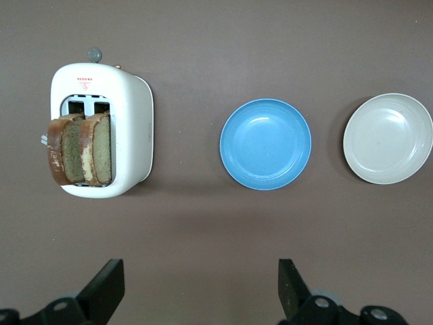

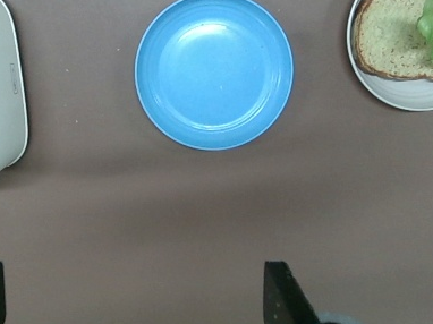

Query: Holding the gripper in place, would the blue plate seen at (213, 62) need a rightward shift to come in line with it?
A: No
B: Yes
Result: A
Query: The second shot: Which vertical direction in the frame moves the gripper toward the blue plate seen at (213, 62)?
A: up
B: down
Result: A
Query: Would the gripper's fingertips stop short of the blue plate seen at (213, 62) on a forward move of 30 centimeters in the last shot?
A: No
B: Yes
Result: B
